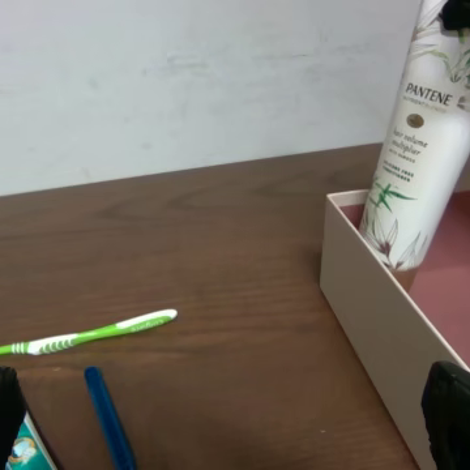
how much up/down does the arm need to go, in the end effector's frame, to face the white plastic tube @ (x=460, y=63) straight on
[cm]
Answer: up by 5.7 centimetres
Looking at the gripper, is the white plastic tube @ (x=460, y=63) off to its left or its right?
Answer: right
How deep is the white plastic tube @ (x=460, y=63) relative to the fingertips, in the gripper's pointing direction, in cm?
Answer: 16.2 centimetres
